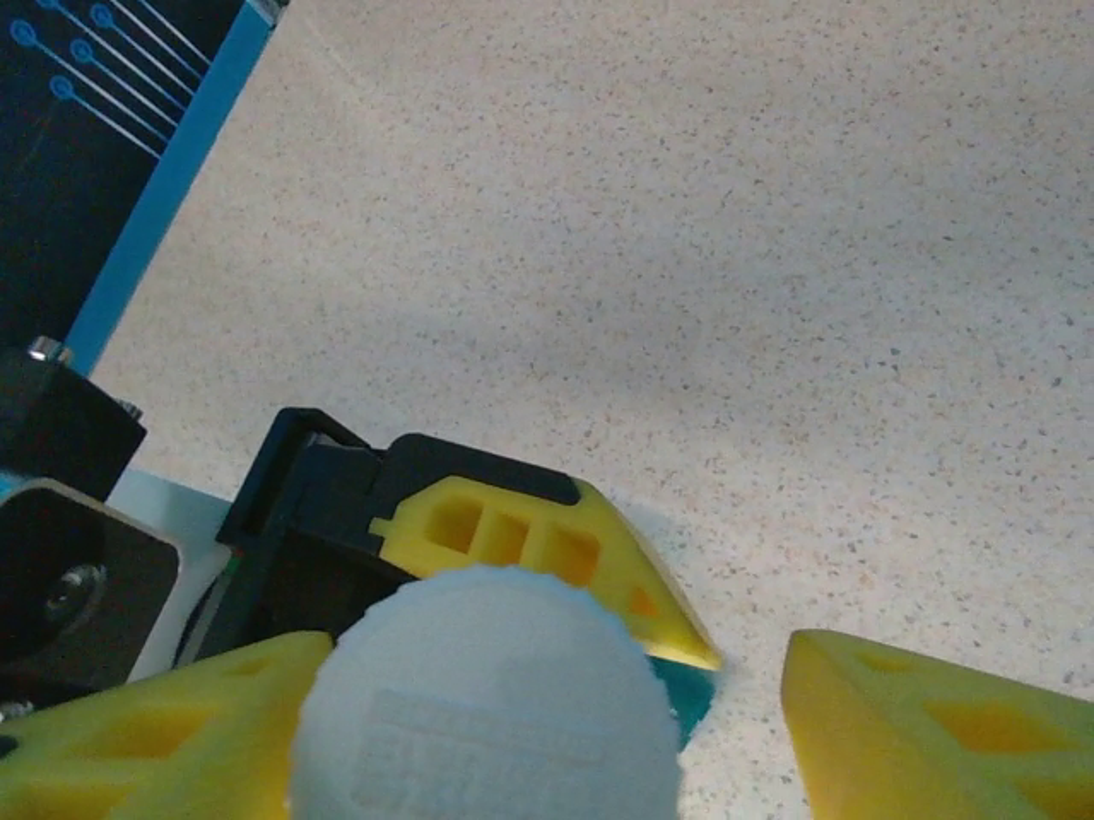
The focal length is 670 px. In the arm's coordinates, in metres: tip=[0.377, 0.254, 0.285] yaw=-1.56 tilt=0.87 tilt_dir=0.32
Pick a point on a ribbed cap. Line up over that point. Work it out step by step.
Ribbed cap: at (489, 702)
Going straight down, the gripper lands at: (559, 665)
Error right in the image: about 0.002 m
Error up in the image: about -0.004 m
Image right, in the arm's axes = (cos(yaw), sin(yaw)) = (cos(-1.56), sin(-1.56)) = (0.011, -1.000)
Image up, in the arm's axes = (-sin(yaw), cos(yaw)) = (1.000, 0.011)
Move = error right * image right + error up * image up = 0.002 * (0.011, -1.000) + (-0.004) * (1.000, 0.011) = (-0.004, -0.002) m
Target = tip + move = (0.377, 0.254) + (-0.004, -0.002) = (0.373, 0.252) m
Distance to move = sqrt((-0.004)^2 + (-0.002)^2) = 0.004 m
Already lined up (within 0.02 m)? 0.004 < 0.02, so yes
